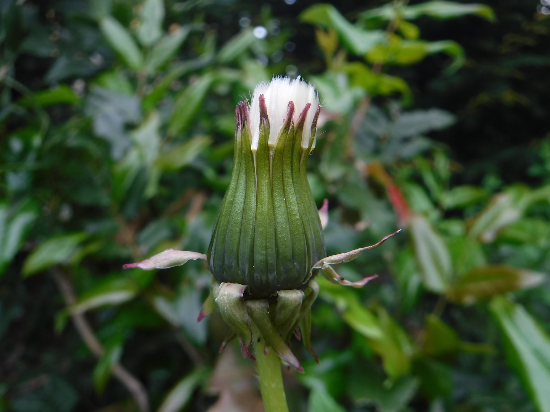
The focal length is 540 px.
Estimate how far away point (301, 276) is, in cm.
5.3
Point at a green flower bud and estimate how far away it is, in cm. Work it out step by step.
Position in the image: (269, 193)
Edges: (258, 297), (282, 78)
Span in the image = sqrt((282 - 258)^2 + (297 - 78)^2) = 220 px
Actual span: about 2.2 cm
Distance from the camera = focal length * actual span / span in the image = 540 * 2.2 / 220 = 5.4 cm
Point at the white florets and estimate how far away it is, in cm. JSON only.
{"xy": [280, 107], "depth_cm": 5.4}
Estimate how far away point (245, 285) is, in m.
0.053
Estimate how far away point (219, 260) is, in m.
0.054
